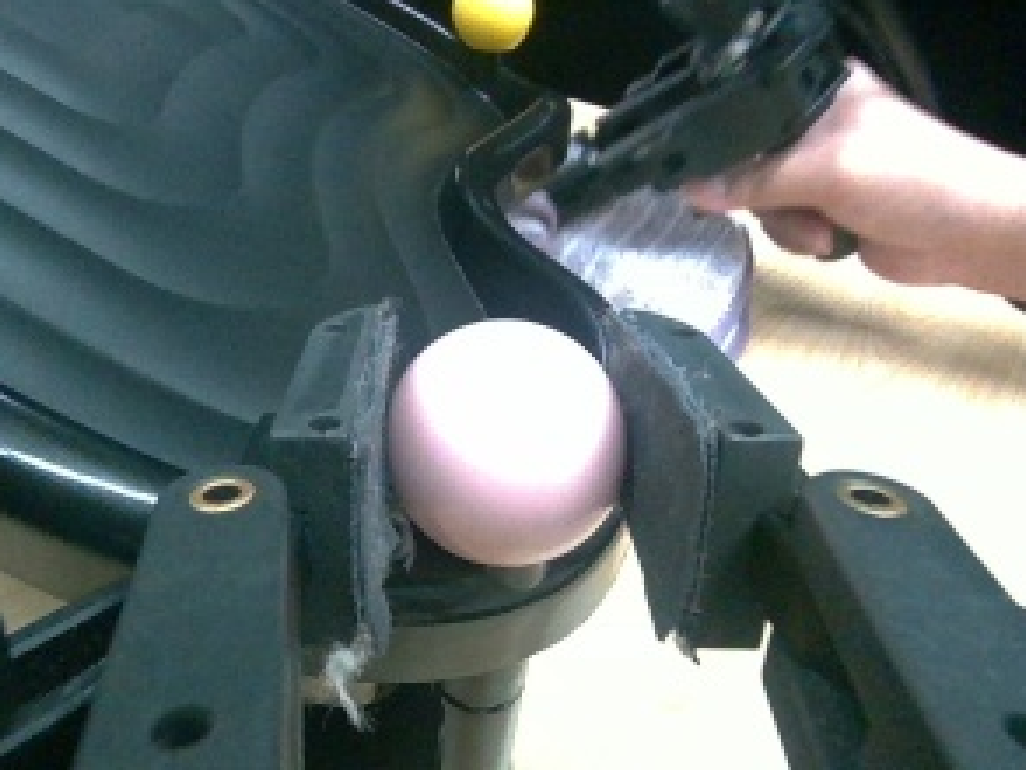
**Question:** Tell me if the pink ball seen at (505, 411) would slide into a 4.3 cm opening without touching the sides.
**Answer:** yes

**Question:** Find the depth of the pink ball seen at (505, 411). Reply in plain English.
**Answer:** From the viewpoint of this photo, the pink ball seen at (505, 411) is 0.091 m away.

